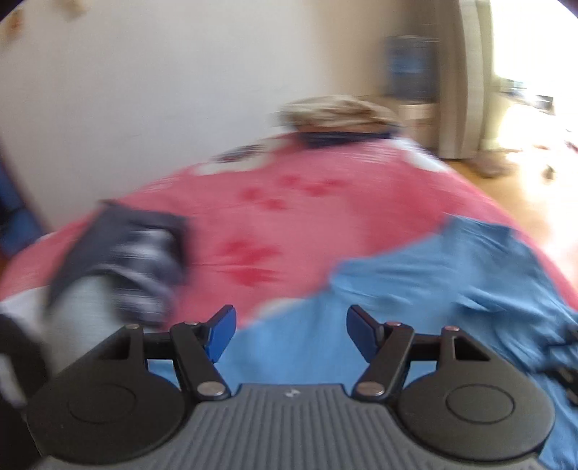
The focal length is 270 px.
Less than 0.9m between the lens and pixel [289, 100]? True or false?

false

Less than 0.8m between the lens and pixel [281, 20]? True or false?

false

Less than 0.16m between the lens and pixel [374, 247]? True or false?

false

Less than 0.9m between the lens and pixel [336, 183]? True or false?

true

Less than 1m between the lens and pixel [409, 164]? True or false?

true

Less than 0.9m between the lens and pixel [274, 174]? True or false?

true

